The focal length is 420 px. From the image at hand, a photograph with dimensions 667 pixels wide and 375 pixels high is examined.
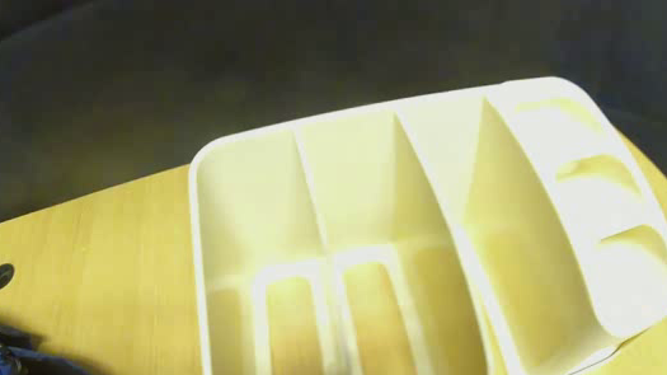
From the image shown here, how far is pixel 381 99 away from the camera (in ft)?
1.909

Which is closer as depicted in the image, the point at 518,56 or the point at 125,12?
the point at 125,12

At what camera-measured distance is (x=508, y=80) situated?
2.076 feet

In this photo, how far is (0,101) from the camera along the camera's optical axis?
34.8 centimetres

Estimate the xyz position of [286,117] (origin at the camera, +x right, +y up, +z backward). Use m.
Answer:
(-0.061, 0.108, -0.550)

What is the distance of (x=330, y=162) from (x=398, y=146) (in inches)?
2.32

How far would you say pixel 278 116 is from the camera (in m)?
0.546

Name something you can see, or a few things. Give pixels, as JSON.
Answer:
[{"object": "bookshelf", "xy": [423, 265]}]

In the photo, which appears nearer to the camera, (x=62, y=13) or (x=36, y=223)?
(x=62, y=13)

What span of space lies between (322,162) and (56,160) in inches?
15.13

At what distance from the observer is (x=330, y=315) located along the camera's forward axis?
370 millimetres

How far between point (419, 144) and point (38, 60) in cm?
39.2

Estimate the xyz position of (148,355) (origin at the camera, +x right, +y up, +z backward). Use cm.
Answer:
(-17.9, -19.4, -34.9)

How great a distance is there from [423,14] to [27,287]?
0.659 meters

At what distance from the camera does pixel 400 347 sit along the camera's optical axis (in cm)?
34.4

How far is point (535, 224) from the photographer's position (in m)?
0.296

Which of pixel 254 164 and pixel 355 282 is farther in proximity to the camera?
pixel 355 282

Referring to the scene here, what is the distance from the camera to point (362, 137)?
12.87 inches
